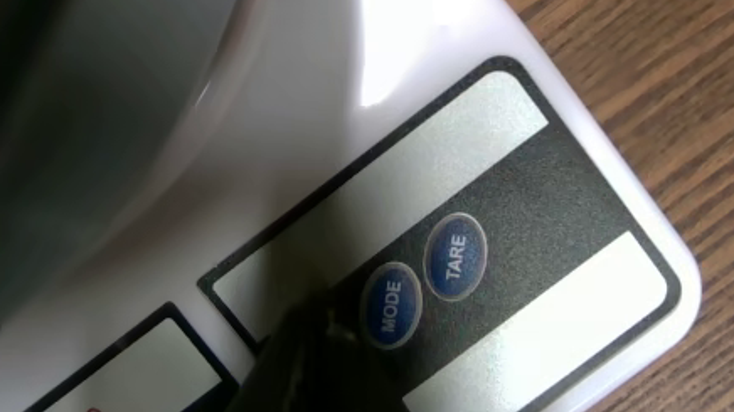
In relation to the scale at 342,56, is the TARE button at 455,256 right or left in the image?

right

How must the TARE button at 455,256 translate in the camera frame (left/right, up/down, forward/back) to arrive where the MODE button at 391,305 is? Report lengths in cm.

left by 1.1 centimetres, then down by 0.9 centimetres, then forward by 0.1 centimetres

